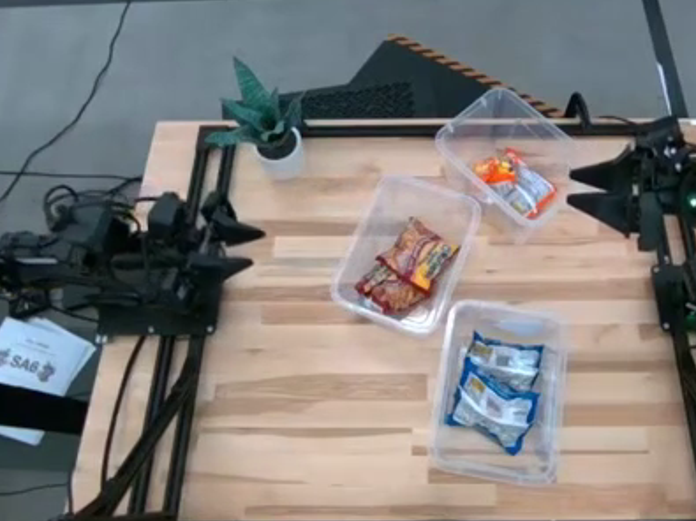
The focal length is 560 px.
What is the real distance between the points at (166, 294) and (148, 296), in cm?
24.3
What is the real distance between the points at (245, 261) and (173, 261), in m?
0.104
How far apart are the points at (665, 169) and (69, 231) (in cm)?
71.1
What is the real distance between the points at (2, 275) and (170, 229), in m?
0.394
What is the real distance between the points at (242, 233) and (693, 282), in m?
0.710
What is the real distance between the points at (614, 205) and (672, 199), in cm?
6.3
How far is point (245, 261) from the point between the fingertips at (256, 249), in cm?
2.8
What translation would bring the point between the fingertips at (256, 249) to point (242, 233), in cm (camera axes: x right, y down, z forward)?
-2.6, -2.0, 2.0
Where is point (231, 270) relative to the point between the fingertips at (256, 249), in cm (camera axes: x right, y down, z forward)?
-2.7, 2.6, -1.8
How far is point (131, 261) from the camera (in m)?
0.759
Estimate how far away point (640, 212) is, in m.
0.557
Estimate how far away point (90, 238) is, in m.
0.687
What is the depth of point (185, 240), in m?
0.756
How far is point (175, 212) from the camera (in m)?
0.723
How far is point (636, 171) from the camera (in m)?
0.677
